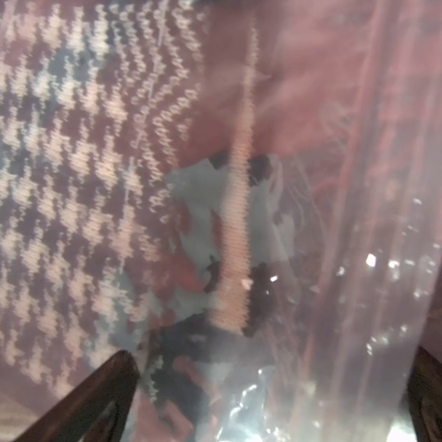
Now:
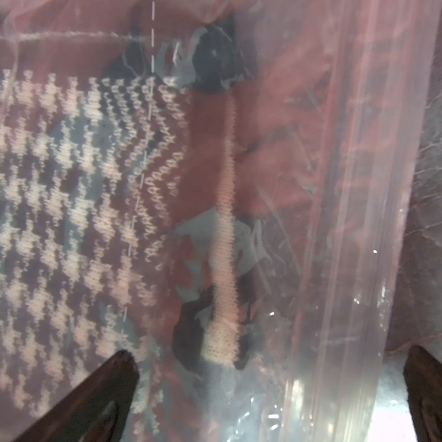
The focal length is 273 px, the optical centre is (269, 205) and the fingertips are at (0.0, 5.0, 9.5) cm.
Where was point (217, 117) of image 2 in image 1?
[238, 45]
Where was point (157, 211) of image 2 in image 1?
[164, 155]
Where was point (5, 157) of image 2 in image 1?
[5, 98]
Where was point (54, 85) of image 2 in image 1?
[58, 17]
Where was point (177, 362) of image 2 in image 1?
[179, 323]
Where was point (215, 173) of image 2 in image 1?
[232, 110]
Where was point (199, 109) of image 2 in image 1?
[217, 36]
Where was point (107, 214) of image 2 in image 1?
[110, 159]
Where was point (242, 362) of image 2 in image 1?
[252, 329]
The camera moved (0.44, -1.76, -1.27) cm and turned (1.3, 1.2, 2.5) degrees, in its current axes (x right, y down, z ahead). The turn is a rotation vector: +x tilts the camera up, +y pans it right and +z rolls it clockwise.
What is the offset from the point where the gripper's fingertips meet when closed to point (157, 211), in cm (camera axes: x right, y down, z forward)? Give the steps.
Same point in image 1: (164, 155)
Lens distortion: small
Corrected for the turn = (164, 155) rotated by (-1.3, -1.2, -2.5) degrees = (156, 166)
Shift in y = 166 − 211 = -45 px
Pixels from centre = 166 − 205 = -39 px
Depth = (focal length × move down − pixels from centre × move ahead) / shift = (273 × (-1.76) − (-39) × (-1.27)) / (-45) = (-480.48 − 49.53) / (-45) = -530.01 / (-45) = 11.8 cm
Right of the camera = (x − centre x) × depth / focal length = (157 − 269) × 11.8 / 273 = -4.8 cm
Down from the camera = (y − centre y) × depth / focal length = (211 − 205) × 11.8 / 273 = 0.3 cm
Offset = (right, down, depth) − fingertips = (-4.8, 0.3, 11.8) − (0.0, 5.0, 9.5) = (-4.8, -4.7, 2.3) cm
If I closed now, would that point be between the fingertips? no
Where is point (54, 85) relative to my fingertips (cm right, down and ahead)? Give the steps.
Same point in image 1: (58, 17)
Lens distortion: small
Corrected for the turn = (58, 17) rotated by (-1.3, -1.2, -2.5) degrees = (44, 32)
Shift in y = 32 − 85 = -53 px
Pixels from centre = 32 − 205 = -173 px
Depth = (focal length × move down − pixels from centre × move ahead) / shift = (273 × (-1.76) − (-173) × (-1.27)) / (-53) = (-480.48 − 219.71) / (-53) = -700.19 / (-53) = 13.2 cm
Right of the camera ≈ -10.4 cm
Down from the camera ≈ -5.5 cm
Offset = (right, down, depth) − fingertips = (-10.4, -5.5, 13.2) − (0.0, 5.0, 9.5) = (-10.4, -10.5, 3.7) cm
If I closed now, would that point be between the fingertips? no
